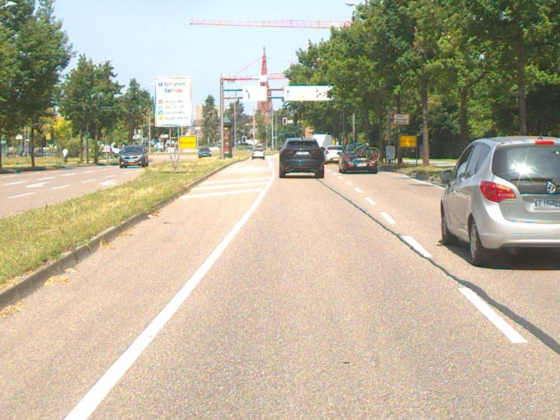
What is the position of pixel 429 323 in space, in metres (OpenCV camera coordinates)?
(1.26, 0.91, 8.72)

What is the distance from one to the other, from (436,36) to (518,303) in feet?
105

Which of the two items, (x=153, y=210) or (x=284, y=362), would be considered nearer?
(x=284, y=362)

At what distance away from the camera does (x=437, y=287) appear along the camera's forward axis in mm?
10886

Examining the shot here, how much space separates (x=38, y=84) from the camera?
72406 millimetres

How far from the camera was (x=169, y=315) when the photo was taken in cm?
919

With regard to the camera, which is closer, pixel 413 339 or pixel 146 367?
pixel 146 367

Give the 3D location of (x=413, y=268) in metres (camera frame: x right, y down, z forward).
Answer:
(1.61, 0.67, 12.43)

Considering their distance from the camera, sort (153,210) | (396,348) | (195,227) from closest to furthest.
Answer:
(396,348) < (195,227) < (153,210)

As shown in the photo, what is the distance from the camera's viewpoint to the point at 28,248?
41.6ft

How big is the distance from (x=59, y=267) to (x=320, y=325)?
4237mm

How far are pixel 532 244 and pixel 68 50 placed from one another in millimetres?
64827

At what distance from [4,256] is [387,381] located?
6.23m

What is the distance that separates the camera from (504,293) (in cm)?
1042

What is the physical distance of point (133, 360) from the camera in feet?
23.8

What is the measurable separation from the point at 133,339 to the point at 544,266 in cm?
634

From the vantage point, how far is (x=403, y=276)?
38.8 ft

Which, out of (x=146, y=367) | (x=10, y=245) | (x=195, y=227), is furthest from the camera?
(x=195, y=227)

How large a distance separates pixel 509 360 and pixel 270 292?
3717 millimetres

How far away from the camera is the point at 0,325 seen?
8661mm

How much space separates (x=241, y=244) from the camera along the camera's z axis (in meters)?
15.4

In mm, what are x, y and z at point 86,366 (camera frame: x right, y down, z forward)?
(-1307, 1009, 7176)

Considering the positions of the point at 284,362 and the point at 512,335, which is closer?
the point at 284,362
